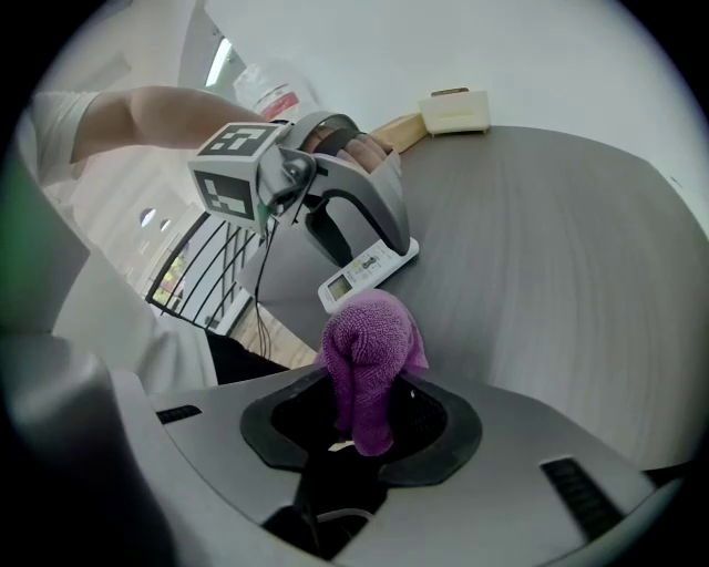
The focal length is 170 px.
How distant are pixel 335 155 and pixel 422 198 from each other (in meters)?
0.195

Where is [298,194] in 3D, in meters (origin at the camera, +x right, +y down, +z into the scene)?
(-0.051, -0.072, 0.125)

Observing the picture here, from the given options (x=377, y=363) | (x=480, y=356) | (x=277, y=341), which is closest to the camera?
(x=377, y=363)

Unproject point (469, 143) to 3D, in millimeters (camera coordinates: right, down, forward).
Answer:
(287, -365, 318)

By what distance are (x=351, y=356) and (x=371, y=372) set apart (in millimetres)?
14

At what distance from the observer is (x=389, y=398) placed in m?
0.083

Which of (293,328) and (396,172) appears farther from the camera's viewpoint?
(293,328)

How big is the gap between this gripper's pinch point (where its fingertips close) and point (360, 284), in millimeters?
89

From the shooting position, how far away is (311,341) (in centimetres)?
18.7

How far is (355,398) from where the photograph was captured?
0.273 feet

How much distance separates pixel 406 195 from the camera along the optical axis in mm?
279

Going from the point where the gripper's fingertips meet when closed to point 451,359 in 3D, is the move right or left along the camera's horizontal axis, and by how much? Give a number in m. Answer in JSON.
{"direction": "right", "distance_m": 0.081}

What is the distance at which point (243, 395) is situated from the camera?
0.176ft

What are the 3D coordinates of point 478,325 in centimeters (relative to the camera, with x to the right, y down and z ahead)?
(10.1, 3.8, 12.4)

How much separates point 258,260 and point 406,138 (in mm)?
560

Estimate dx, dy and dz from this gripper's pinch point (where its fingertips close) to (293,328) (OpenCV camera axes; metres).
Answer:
(-0.084, 0.011, 0.107)

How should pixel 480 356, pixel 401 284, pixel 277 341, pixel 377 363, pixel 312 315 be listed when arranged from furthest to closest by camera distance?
pixel 277 341, pixel 312 315, pixel 401 284, pixel 480 356, pixel 377 363

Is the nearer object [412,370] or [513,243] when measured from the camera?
[412,370]

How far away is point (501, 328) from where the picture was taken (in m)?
0.113

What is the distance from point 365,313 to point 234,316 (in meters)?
2.672

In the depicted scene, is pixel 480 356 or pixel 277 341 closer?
pixel 480 356

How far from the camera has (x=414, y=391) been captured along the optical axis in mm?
70

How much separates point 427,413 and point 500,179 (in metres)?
0.339

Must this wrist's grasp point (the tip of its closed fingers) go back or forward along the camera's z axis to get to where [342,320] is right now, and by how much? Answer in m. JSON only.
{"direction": "back", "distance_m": 0.019}

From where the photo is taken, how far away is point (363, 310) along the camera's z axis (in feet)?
0.293

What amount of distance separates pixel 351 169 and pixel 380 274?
0.106 m

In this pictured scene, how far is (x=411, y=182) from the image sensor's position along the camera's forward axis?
301mm
